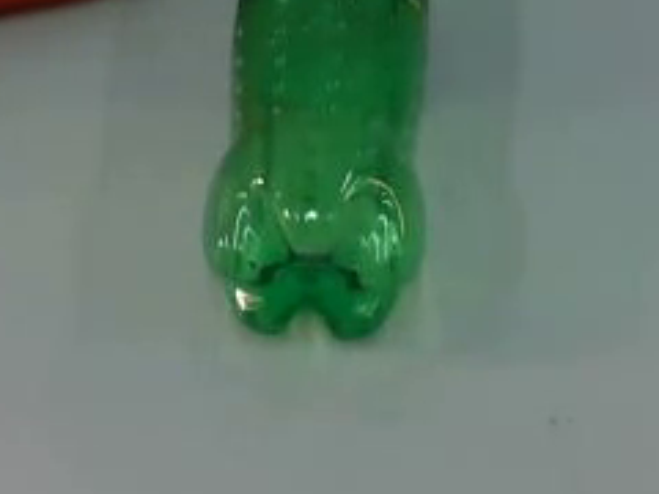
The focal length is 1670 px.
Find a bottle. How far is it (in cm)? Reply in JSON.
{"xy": [317, 198], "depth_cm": 45.4}
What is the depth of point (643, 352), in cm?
47.7
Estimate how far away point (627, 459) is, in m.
0.45
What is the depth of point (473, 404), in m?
0.47
